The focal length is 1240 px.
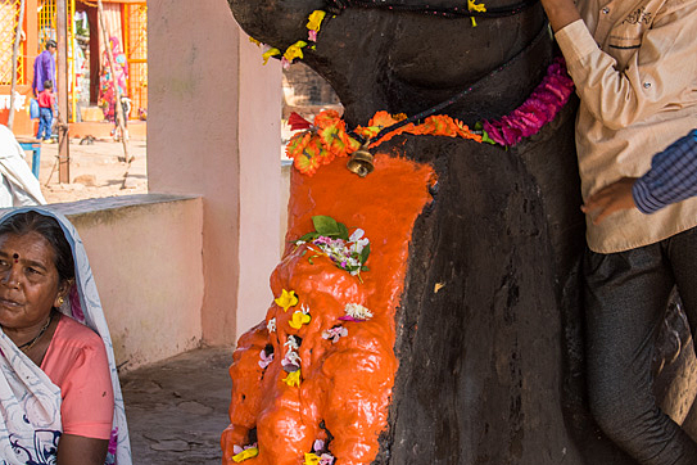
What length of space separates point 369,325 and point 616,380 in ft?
2.26

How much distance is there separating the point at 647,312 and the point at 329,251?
82 centimetres

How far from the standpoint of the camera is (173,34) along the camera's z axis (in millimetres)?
6835

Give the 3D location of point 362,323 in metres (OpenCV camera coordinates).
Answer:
(0.03, 0.20, 2.80)

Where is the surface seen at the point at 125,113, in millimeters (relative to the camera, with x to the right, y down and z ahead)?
(-3623, -1926, 19883)

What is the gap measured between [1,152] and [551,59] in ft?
18.9

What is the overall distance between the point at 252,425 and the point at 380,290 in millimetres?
445

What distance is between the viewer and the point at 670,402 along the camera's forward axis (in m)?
3.45

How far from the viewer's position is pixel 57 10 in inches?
586

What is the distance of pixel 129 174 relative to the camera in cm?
1685

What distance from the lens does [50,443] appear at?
3399mm

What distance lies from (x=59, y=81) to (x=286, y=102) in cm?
961

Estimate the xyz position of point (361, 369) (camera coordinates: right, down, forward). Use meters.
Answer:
(0.03, 0.30, 2.75)

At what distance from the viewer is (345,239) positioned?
9.48 ft

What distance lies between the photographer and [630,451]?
3.18 meters

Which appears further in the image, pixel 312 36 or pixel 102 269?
pixel 102 269

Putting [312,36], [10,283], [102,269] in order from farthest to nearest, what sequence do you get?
1. [102,269]
2. [10,283]
3. [312,36]

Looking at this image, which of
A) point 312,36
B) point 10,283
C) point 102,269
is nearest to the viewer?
point 312,36

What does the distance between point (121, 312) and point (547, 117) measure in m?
3.80

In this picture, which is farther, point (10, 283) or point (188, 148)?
point (188, 148)

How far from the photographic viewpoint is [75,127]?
20.8 meters

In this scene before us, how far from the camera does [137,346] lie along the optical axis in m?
6.51

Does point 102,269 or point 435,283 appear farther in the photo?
point 102,269
